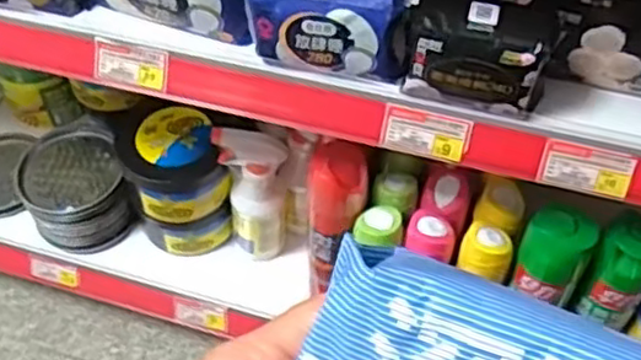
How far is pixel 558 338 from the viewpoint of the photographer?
7.90 inches

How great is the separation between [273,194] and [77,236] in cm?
27.7

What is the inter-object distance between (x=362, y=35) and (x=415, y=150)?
0.368 feet

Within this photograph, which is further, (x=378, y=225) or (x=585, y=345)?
(x=378, y=225)

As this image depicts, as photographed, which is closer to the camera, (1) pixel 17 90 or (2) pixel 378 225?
(2) pixel 378 225

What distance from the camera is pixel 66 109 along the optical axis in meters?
1.153

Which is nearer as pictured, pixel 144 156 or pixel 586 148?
pixel 586 148

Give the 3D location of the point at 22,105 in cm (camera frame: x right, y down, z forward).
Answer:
(-42.5, -10.7, 111.1)

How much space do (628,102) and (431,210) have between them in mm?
230

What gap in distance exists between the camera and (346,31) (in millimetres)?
640

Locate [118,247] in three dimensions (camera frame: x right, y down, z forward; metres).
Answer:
(-0.270, 0.090, 1.049)

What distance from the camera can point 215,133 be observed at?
2.897ft

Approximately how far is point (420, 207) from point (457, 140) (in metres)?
0.171

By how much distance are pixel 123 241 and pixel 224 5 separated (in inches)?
19.01

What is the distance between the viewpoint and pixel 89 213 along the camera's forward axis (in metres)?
0.997

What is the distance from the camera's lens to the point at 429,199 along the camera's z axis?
831 millimetres

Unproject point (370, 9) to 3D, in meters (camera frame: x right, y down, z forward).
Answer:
(0.039, -0.133, 0.619)

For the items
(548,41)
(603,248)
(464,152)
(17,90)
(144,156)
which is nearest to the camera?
(548,41)

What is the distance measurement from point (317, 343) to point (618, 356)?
0.255ft

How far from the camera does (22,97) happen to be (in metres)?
1.102

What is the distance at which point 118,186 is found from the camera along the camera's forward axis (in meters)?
0.997

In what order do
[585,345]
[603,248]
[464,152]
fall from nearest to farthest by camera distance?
[585,345], [464,152], [603,248]

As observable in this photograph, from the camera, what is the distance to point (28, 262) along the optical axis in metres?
1.053
